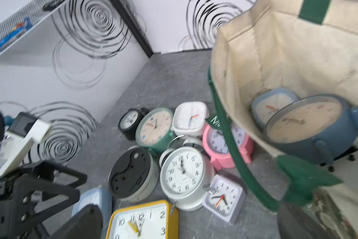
How far must I translate sideways so my jaws align with the cream canvas bag at [339, 61]? Answer in inches.
right by 8.0 inches
How far must I translate sideways so my jaws align with the blue round alarm clock at [311, 123]? Answer in inches.
right by 7.2 inches
how far up or down should you move the gripper, in its own frame, to line up on the cream canvas bag at [339, 61]? Answer in inches.
up by 0.9 inches
How far must the end effector move forward until its tips are level with the cream canvas bag at [339, 61]? Answer in inches.
7.6 inches
How far is it, along the gripper's heading, from the fingertips to the blue round alarm clock at [311, 123]? Answer in inches.
7.2 inches
